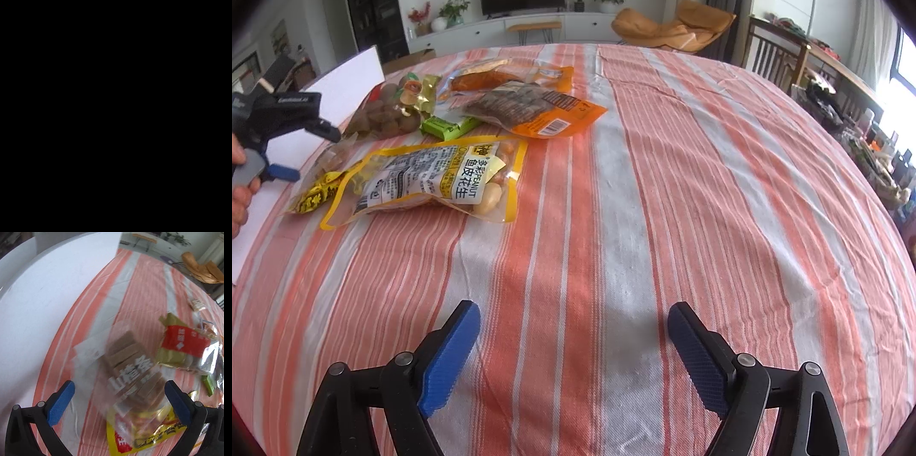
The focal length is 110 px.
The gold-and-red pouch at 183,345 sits 11.9cm from the camera.
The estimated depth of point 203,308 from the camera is 22.8cm.
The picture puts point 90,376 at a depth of 13.4cm.
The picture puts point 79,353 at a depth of 14.2cm.
